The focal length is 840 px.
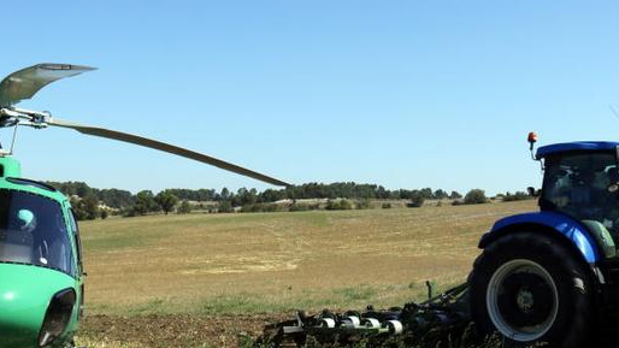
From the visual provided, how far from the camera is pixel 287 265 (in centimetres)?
3292

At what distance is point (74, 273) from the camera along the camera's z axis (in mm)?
6463

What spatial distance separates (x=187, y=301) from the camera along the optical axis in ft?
63.9

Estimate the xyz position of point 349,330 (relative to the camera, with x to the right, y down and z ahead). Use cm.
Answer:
(44, 170, 905)

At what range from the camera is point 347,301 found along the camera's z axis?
17477 millimetres

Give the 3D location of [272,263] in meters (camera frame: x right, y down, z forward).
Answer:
(-1.50, 3.64, 33.98)

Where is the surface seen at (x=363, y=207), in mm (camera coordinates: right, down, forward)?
(4089, 2589, 63816)

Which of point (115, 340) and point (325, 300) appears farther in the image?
point (325, 300)

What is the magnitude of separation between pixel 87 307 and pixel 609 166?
14480 mm

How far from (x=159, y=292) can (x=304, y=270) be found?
732cm

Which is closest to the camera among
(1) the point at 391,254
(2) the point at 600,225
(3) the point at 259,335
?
(2) the point at 600,225

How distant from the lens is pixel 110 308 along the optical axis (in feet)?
63.1

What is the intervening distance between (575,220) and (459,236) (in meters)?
30.5

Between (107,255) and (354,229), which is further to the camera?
(354,229)

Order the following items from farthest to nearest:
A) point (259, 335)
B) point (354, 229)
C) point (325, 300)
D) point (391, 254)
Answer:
1. point (354, 229)
2. point (391, 254)
3. point (325, 300)
4. point (259, 335)

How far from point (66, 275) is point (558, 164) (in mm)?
5433

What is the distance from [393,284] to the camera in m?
21.8

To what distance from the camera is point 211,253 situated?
38052 mm

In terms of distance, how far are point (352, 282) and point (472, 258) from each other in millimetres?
8681

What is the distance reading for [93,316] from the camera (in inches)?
585

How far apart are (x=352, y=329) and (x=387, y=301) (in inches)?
305

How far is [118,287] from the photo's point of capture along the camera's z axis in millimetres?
26958

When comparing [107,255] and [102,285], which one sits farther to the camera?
[107,255]
